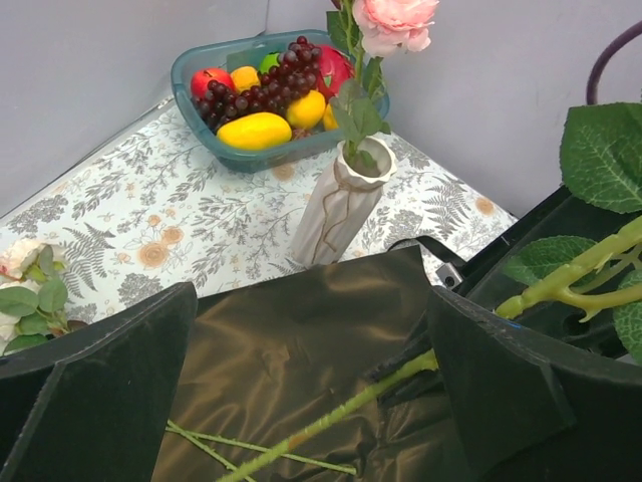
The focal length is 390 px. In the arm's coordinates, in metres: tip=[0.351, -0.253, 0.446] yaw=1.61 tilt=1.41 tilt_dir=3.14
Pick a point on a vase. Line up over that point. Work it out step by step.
Vase: pixel (341, 205)
Where the gripper would land: (231, 418)
Error right in the picture ≈ 0.092 m
Error up in the picture ≈ 0.215 m
Picture right, in the arm's axes = (cos(yaw), sin(yaw)) = (cos(1.61), sin(1.61)) = (-0.039, 0.999)
Picture up, in the arm's axes = (-sin(yaw), cos(yaw)) = (-0.999, -0.039)
Move = error right × picture right + error up × picture up = 0.092 × (-0.039, 0.999) + 0.215 × (-0.999, -0.039) = (-0.218, 0.084) m
Target = tip + move = (0.351, -0.253) + (-0.218, 0.084) = (0.133, -0.169) m
Distance to move = √((-0.218)² + 0.084²) = 0.234 m
Lined up already (within 0.02 m)? 0.234 ≥ 0.02, so no
